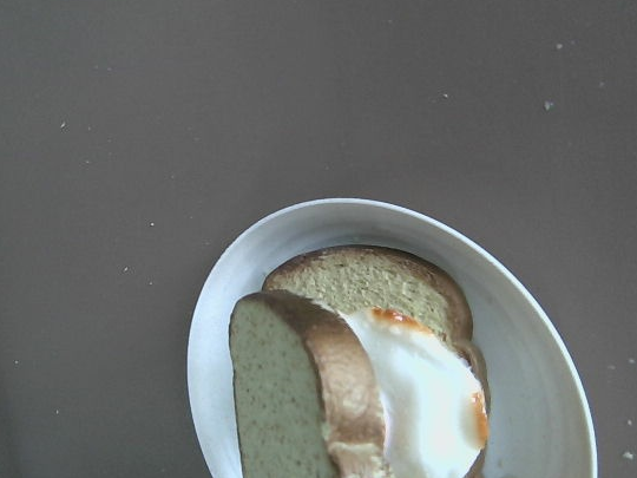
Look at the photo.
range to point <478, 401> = 22.4 cm
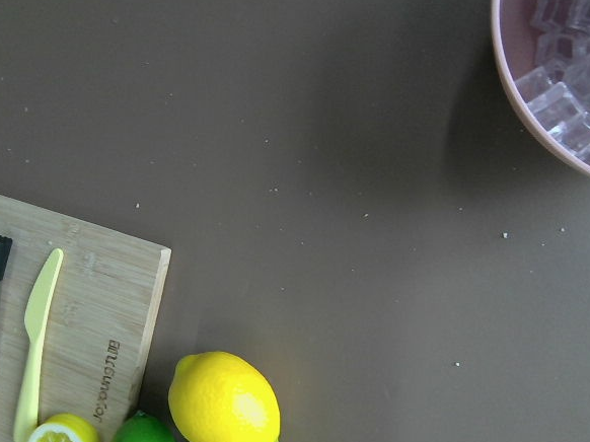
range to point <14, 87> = 42.8 cm
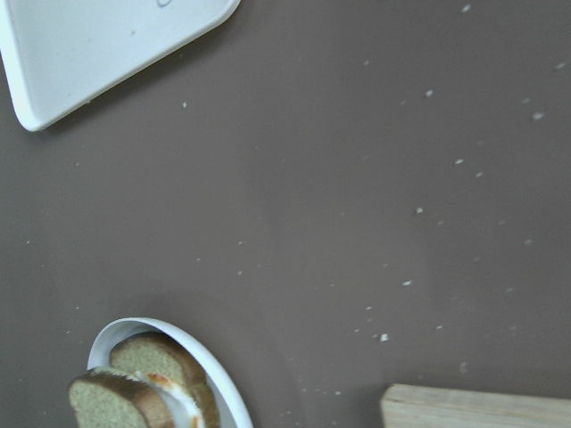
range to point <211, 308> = 31.7 cm
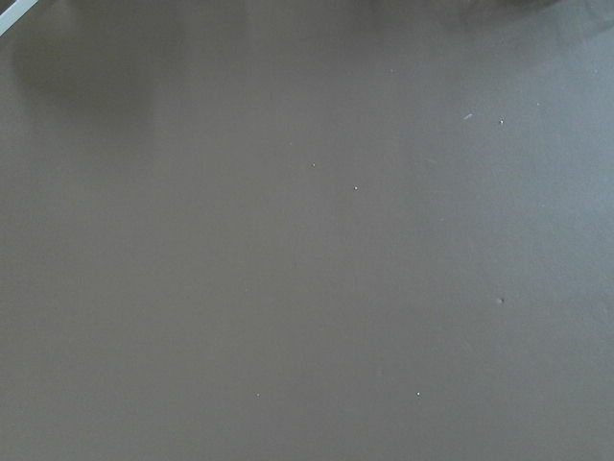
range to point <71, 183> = 36.0 cm
